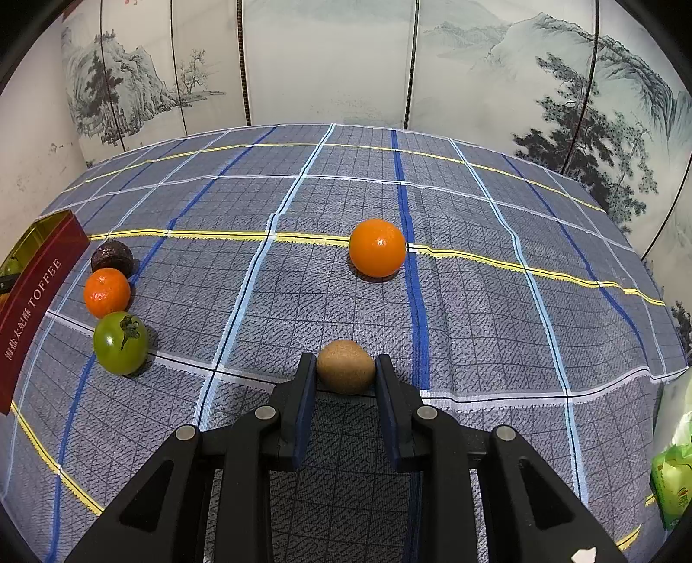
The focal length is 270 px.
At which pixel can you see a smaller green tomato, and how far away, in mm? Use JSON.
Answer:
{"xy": [120, 342], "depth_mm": 100}

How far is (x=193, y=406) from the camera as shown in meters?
0.11

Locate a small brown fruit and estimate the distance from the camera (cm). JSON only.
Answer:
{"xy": [345, 366], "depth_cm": 10.7}

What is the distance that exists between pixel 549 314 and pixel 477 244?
0.08 meters

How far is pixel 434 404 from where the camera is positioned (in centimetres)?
11.3

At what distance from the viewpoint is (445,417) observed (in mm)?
72

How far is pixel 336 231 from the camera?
0.20 m

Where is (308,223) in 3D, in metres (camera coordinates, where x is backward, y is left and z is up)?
(-0.203, 0.027, 0.055)

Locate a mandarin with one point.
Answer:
(106, 292)

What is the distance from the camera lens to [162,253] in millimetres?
182

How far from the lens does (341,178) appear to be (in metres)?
0.26

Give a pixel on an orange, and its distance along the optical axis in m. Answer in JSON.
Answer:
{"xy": [377, 248], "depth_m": 0.147}

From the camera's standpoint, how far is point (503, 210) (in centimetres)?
23.3

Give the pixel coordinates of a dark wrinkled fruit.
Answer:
(111,258)

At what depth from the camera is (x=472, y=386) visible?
11.9cm

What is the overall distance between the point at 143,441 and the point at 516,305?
24.0 cm

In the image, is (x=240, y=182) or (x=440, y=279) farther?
(x=240, y=182)

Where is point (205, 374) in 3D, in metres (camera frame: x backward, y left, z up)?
(-0.122, 0.072, -0.043)

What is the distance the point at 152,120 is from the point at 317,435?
146.3cm

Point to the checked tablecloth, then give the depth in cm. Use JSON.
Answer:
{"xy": [303, 208], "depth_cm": 21.7}

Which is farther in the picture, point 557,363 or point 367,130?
point 367,130

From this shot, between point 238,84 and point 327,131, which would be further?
point 238,84

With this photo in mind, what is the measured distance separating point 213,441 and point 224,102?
1.01 metres
